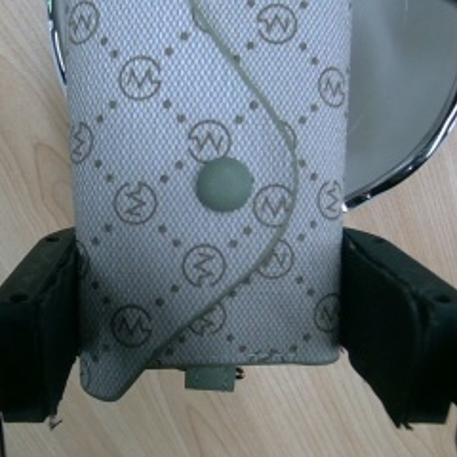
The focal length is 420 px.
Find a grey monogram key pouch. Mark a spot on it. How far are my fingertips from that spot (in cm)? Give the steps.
Where the fingertips would meet: at (207, 252), depth ≈ 11.2 cm
Grey monogram key pouch: at (210, 191), depth ≈ 8.1 cm
Forward = object depth - fingertip depth = 8.1 - 11.2 = -3.1 cm
Right of the fingertips ≈ -0.2 cm
Down from the fingertips ≈ -1.4 cm
Total distance = sqrt(forward^2 + right^2 + down^2) = sqrt((-3.1)^2 + (-0.2)^2 + (-1.4)^2) = 3.4 cm
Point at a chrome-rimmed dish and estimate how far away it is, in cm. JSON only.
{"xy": [438, 143], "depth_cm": 11.8}
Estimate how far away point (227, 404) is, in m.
0.241
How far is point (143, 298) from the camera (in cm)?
8.5
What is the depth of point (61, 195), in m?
0.203
